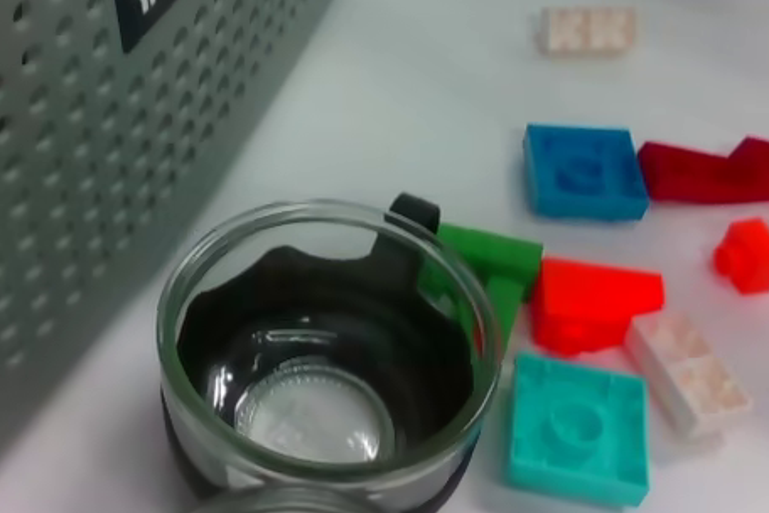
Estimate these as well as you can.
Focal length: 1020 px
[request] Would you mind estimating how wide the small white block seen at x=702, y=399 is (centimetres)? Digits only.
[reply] 1.8
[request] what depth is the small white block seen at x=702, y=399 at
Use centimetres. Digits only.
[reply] 25.5
